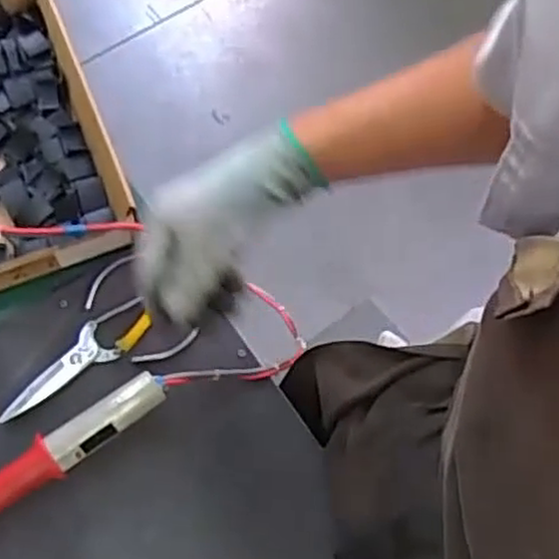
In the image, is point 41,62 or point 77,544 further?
point 41,62

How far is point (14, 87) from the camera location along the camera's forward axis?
736 millimetres

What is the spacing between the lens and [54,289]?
0.673m

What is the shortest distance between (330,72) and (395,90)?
1.451 meters

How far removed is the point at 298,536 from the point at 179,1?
68.00 inches

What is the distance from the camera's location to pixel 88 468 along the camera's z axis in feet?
1.904

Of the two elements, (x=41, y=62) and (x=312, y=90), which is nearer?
(x=41, y=62)

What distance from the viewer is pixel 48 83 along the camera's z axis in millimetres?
741

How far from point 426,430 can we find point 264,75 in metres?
1.489

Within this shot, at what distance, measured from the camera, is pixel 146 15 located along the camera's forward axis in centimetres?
194.0

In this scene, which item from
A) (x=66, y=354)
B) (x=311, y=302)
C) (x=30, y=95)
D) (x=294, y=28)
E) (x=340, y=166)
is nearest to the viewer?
(x=340, y=166)

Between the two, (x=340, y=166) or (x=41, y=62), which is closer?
(x=340, y=166)

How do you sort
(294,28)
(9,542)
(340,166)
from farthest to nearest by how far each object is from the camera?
(294,28) > (9,542) > (340,166)

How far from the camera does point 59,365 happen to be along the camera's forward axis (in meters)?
0.631

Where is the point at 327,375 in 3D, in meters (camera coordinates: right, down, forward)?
(0.040, 0.082, 0.615)

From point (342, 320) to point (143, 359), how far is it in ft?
3.003

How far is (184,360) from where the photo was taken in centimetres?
63.6

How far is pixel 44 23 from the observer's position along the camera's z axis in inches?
30.06

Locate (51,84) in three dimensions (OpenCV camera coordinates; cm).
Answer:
(-23.6, -20.1, 74.1)

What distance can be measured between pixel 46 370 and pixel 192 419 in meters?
0.144

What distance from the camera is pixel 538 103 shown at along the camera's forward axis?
0.242m

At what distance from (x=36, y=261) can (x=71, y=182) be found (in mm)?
104

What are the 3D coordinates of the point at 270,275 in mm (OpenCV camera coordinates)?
(-20, -7, 1477)
